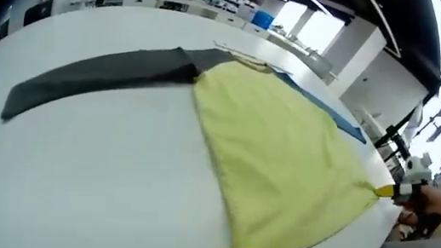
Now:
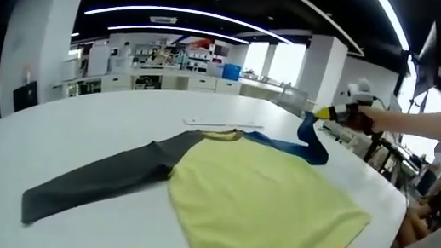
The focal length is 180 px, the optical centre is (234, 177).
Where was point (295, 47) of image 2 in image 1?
[333, 20]
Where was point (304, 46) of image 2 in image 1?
[342, 22]
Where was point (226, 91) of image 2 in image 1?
[255, 34]
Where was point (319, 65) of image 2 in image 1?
[352, 45]
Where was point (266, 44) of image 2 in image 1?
[304, 7]
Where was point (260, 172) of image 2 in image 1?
[289, 109]
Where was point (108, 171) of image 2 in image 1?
[122, 64]
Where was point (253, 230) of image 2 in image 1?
[282, 161]
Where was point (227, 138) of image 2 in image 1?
[258, 69]
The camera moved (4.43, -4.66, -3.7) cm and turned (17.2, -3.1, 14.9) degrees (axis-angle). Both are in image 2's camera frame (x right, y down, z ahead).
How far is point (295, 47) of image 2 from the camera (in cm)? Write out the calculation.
Match in image 1: (333, 20)
Lens distortion: too large to triangulate
Depth by eye ≈ 450.5 cm
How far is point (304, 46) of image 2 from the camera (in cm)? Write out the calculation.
Match in image 1: (342, 22)
Lens distortion: too large to triangulate
Depth by eye ≈ 420.5 cm
